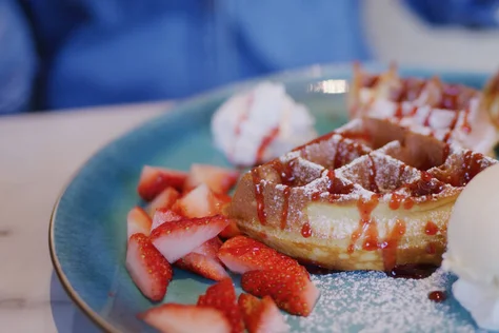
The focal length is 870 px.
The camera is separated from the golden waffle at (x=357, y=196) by 13 inches.
